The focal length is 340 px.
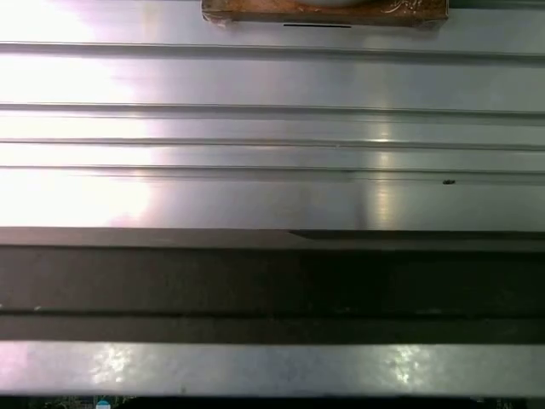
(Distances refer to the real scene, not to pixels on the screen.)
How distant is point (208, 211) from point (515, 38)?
23.5 centimetres

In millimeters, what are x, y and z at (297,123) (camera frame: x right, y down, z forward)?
(17, -55, 220)

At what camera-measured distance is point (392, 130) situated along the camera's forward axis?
22.2 cm

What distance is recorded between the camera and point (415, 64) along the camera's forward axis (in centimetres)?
22.1

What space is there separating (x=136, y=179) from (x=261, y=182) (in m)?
0.083

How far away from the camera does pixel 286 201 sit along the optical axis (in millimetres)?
227

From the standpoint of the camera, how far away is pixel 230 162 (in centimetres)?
22.3

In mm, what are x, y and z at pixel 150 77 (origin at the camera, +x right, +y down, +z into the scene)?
(-78, -84, 216)

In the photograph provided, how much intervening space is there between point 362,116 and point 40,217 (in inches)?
8.79

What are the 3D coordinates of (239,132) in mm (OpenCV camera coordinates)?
(-20, -49, 220)

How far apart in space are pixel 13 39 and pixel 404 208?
10.93 inches

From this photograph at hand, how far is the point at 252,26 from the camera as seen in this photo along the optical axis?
218 mm

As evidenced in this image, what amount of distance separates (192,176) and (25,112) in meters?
0.113

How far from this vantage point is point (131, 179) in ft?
0.732

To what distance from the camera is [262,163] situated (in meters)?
0.224

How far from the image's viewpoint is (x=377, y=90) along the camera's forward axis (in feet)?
0.723

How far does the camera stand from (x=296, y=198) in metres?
0.227

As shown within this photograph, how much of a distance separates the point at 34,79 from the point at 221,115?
0.122 metres
